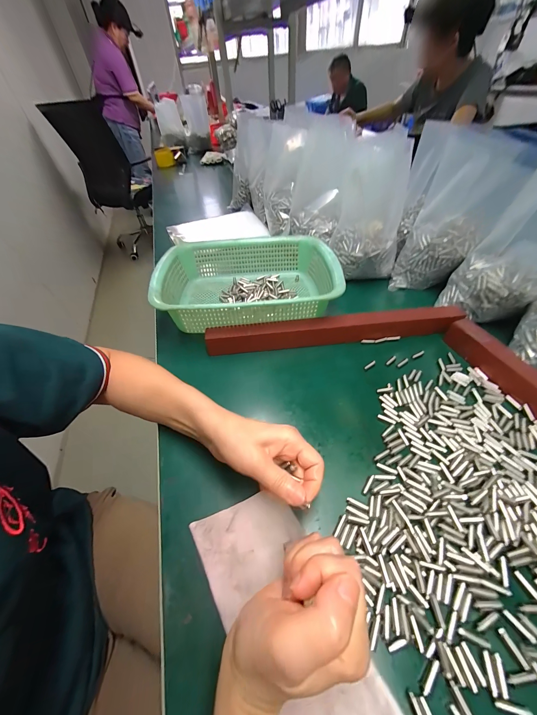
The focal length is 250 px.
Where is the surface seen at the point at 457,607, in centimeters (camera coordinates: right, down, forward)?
(15.0, 19.9, 20.1)

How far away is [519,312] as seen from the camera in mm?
376

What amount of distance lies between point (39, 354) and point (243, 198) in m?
0.76

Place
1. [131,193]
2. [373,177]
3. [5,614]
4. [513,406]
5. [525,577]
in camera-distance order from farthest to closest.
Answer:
[131,193], [373,177], [513,406], [525,577], [5,614]

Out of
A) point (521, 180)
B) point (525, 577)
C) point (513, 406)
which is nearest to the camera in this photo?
point (525, 577)

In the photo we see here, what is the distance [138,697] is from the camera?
0.916 ft

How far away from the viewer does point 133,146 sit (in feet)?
6.95

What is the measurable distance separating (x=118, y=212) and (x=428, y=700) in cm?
262.7

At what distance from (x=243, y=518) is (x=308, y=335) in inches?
9.95

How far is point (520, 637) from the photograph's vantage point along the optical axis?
189 millimetres

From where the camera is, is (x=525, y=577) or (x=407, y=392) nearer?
(x=525, y=577)

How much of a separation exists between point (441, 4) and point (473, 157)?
115.4cm

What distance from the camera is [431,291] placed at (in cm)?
49.6

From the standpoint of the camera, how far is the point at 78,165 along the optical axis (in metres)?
1.68

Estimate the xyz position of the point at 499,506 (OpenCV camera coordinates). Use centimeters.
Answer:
(22.3, 14.4, 24.4)

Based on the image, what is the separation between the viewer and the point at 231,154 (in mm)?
1237

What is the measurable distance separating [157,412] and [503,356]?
0.45 m

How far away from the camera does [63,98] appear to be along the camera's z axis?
4.872 feet

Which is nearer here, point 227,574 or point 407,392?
point 227,574

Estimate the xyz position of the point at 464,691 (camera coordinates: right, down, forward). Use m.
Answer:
(0.134, 0.228, 0.173)

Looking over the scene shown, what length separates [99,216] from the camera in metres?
1.91

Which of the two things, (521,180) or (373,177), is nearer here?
(521,180)

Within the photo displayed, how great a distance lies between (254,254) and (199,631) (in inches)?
21.07
